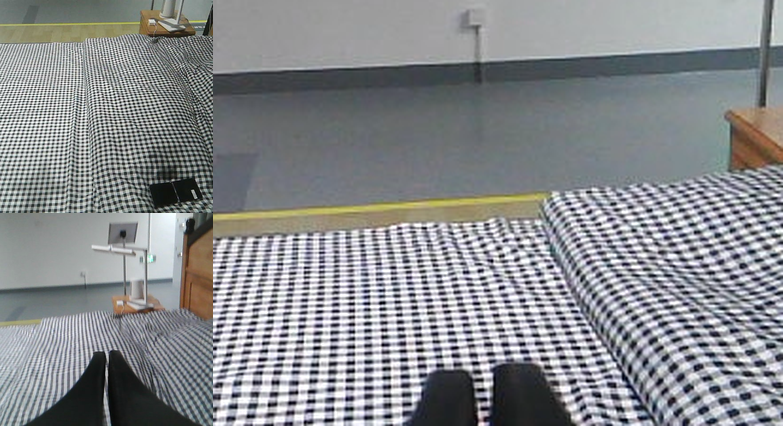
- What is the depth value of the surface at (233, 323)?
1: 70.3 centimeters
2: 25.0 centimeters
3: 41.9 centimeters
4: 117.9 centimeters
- 4
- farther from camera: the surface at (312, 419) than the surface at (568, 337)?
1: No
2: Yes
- 1
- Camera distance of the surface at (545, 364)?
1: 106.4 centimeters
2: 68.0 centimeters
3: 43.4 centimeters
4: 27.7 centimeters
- 1
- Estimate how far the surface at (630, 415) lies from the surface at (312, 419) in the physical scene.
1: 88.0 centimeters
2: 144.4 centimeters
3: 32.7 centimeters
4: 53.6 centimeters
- 3
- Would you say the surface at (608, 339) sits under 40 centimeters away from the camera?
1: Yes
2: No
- 2
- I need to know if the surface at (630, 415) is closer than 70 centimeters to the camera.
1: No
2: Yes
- 1
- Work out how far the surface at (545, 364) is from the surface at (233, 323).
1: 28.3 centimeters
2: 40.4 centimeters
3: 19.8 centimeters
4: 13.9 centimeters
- 2
